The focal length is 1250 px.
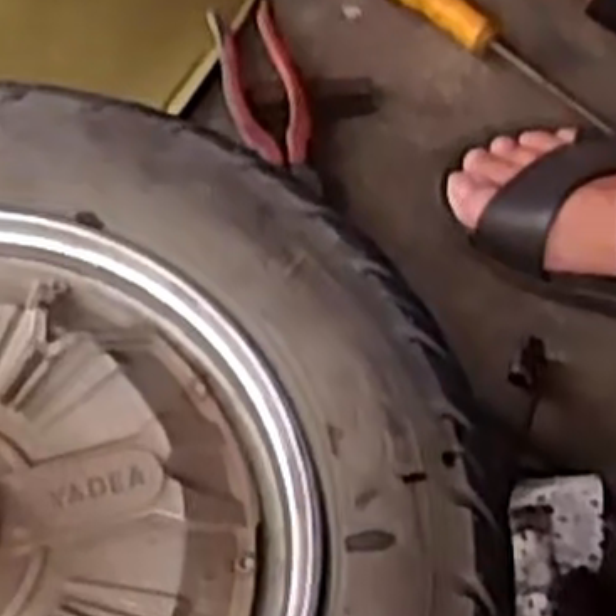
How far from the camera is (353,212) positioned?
740 mm

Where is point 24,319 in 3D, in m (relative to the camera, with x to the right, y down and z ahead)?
(-0.101, 0.004, 0.446)

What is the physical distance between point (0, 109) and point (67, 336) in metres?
0.108

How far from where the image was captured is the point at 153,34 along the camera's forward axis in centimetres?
84.2

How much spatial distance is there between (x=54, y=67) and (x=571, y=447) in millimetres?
415

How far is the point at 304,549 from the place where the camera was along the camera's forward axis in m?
0.426

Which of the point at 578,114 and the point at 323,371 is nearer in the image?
the point at 323,371

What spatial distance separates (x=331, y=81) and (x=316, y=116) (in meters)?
0.029

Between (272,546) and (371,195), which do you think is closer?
(272,546)

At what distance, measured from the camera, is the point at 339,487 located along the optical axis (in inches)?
16.86

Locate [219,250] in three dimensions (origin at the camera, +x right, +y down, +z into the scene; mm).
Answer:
(-33, -21, 467)

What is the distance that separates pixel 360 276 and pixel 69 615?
16.1cm

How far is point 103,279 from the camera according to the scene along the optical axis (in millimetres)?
486

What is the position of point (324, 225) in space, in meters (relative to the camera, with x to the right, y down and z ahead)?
(0.006, -0.031, 0.475)

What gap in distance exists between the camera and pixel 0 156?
19.08 inches

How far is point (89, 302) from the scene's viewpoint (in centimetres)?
47.2

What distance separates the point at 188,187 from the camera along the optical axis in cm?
47.8

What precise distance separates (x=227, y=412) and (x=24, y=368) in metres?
0.077

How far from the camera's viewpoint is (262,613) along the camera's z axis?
1.428 feet

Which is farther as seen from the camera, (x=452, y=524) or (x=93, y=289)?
(x=93, y=289)

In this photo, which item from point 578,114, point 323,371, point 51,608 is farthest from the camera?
point 578,114

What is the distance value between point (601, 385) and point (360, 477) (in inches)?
12.34

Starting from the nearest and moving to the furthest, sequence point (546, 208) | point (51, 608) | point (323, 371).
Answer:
point (51, 608) → point (323, 371) → point (546, 208)
